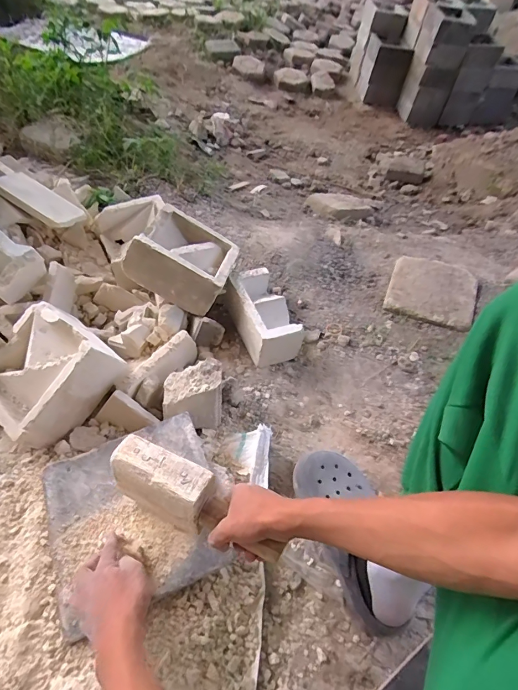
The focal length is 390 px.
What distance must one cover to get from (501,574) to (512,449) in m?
0.110

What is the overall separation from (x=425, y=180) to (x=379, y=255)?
894 mm

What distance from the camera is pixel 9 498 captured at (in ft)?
2.016

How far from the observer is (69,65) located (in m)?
1.404

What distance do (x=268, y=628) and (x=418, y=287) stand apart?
76.6 cm

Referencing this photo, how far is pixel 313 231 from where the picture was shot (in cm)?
119.4

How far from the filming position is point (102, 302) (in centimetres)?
90.8

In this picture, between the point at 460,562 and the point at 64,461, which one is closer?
the point at 460,562

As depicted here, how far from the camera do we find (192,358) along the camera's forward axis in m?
0.822

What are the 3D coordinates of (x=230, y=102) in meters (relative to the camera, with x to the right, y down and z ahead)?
(-0.148, -1.265, 2.047)

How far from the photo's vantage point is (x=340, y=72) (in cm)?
225.2

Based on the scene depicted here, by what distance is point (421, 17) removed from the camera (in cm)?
185.7

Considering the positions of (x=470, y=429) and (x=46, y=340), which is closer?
(x=470, y=429)

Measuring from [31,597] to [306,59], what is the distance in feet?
8.991

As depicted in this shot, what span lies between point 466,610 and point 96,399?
62.0cm

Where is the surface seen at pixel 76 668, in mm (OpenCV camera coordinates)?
(-223, 395, 481)

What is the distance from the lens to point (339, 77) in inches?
88.41

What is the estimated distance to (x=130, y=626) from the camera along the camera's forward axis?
0.387 meters

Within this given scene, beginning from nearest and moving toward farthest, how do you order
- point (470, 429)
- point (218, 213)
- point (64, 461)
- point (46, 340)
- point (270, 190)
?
point (470, 429) < point (64, 461) < point (46, 340) < point (218, 213) < point (270, 190)

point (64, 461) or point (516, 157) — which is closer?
point (64, 461)

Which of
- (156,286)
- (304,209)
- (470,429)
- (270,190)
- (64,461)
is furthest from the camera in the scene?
(270,190)

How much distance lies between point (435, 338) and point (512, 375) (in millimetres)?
561

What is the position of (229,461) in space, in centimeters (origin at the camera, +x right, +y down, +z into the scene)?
(-5.3, 21.1, 71.1)
